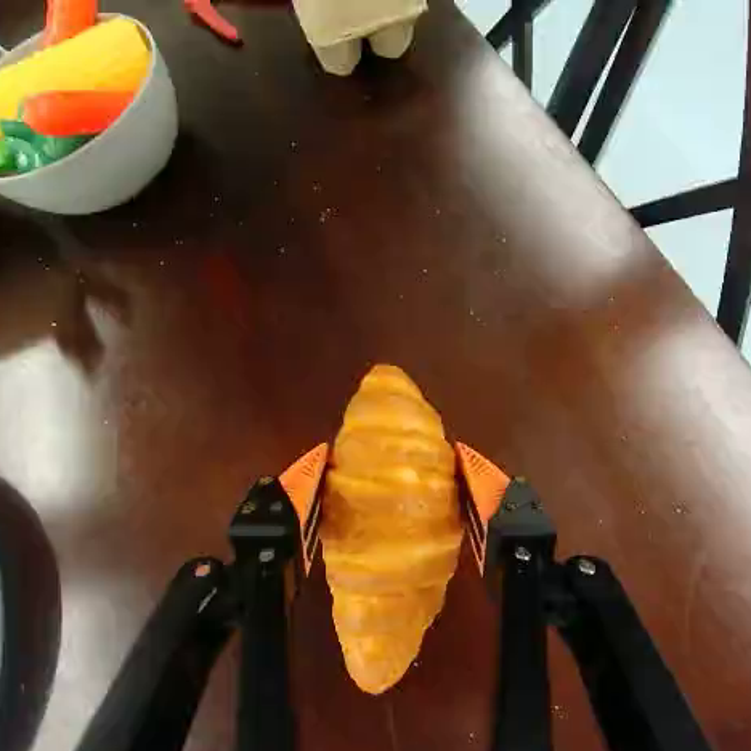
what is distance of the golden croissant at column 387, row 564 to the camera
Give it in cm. 15.4
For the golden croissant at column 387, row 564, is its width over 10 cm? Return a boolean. false
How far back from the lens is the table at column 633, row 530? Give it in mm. 198
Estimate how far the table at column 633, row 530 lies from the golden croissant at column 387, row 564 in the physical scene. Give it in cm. 13.5
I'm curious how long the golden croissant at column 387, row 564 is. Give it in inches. 5.2
